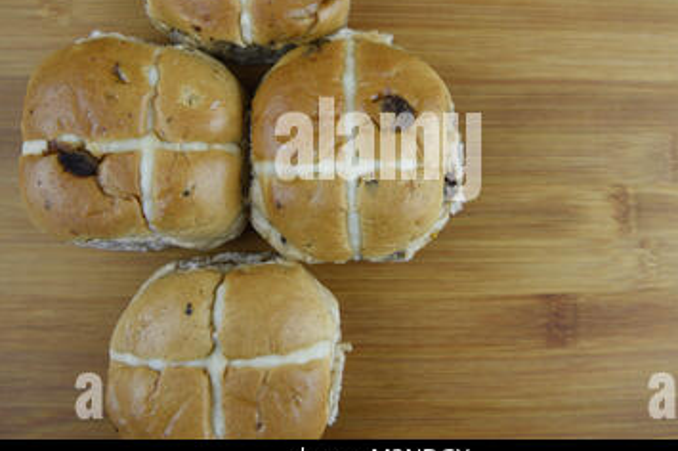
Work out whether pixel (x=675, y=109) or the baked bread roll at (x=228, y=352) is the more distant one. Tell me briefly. I'd go with pixel (x=675, y=109).
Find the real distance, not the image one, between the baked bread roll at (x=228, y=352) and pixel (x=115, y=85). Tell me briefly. They're about 3.7 inches apart.
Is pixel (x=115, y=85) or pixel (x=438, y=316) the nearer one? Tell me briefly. It looks like pixel (x=115, y=85) is nearer.
